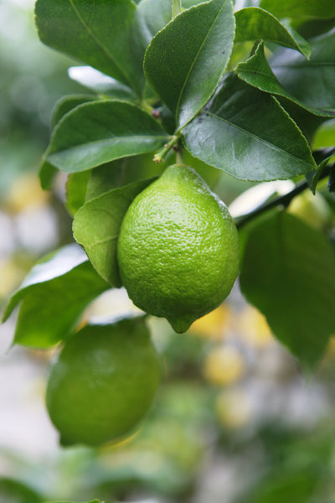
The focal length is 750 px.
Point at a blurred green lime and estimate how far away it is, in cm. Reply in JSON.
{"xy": [103, 382], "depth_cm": 44.4}
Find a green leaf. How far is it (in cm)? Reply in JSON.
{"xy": [249, 136], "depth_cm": 35.2}
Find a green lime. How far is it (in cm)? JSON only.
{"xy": [177, 248], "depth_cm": 35.2}
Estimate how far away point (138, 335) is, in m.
0.465
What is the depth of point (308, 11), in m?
0.399
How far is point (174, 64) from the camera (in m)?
0.359
